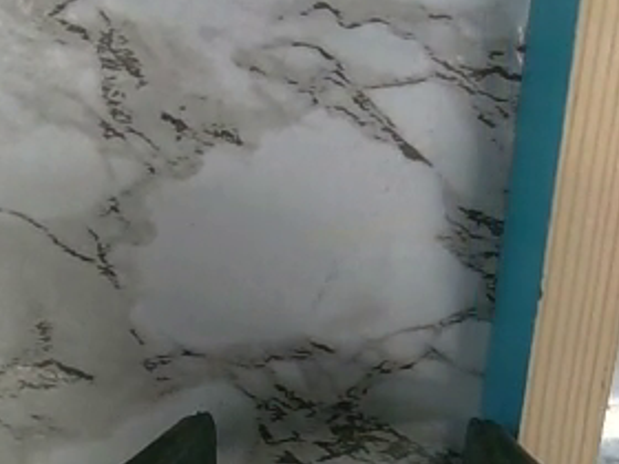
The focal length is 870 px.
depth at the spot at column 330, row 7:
13.7 cm.
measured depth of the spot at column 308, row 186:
14.3 cm.
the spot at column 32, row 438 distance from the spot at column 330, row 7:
8.7 cm.
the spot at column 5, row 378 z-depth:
14.5 cm.
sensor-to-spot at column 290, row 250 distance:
14.5 cm.
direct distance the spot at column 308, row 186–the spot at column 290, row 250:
1.1 cm.
